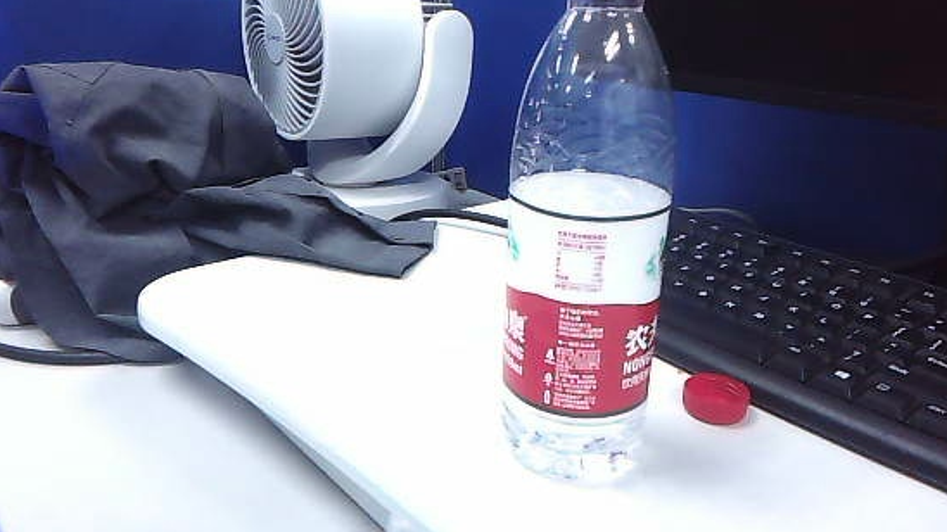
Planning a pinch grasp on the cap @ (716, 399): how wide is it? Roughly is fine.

roughly 32 mm

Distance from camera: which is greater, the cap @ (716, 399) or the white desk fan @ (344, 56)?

the white desk fan

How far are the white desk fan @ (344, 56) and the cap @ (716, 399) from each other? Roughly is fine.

roughly 437 mm

